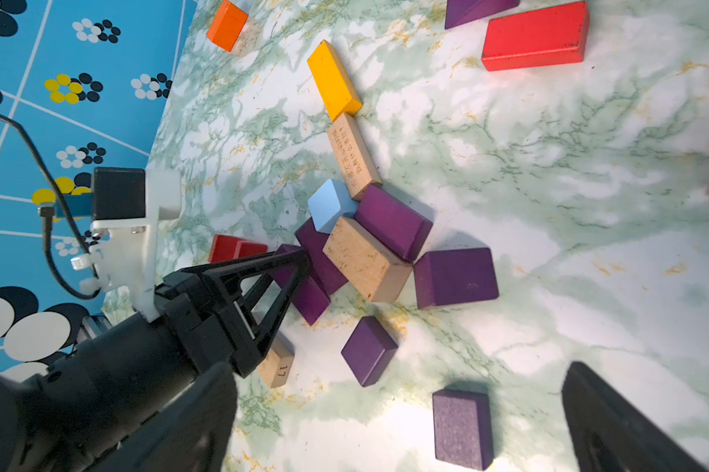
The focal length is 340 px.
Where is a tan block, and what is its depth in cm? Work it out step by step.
Location: (372, 268)
Edges: (330, 235), (400, 290)
Apparent size = √((400 − 330)² + (290 − 235)²) = 89 px
Actual size ≈ 6.3 cm
Depth = focal length × actual size / apparent size = 340 × 6.3 / 89 = 24.1 cm
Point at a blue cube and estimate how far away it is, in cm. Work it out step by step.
Location: (332, 204)
Edges: (312, 219), (348, 191)
Apparent size = √((348 − 312)² + (219 − 191)²) = 46 px
Actual size ≈ 3.4 cm
Depth = focal length × actual size / apparent size = 340 × 3.4 / 46 = 25.1 cm
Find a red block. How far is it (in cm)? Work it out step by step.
Location: (534, 39)
Edges: (533, 10), (538, 66)
Apparent size = √((538 − 533)² + (66 − 10)²) = 56 px
Actual size ≈ 3.3 cm
Depth = focal length × actual size / apparent size = 340 × 3.3 / 56 = 20.0 cm
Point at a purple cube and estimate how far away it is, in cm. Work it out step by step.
Location: (369, 350)
Edges: (348, 339), (387, 363)
Apparent size = √((387 − 348)² + (363 − 339)²) = 46 px
Actual size ≈ 3.1 cm
Depth = focal length × actual size / apparent size = 340 × 3.1 / 46 = 22.9 cm
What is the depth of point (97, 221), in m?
0.205
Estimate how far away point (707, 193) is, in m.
0.156
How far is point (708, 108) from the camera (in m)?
0.164
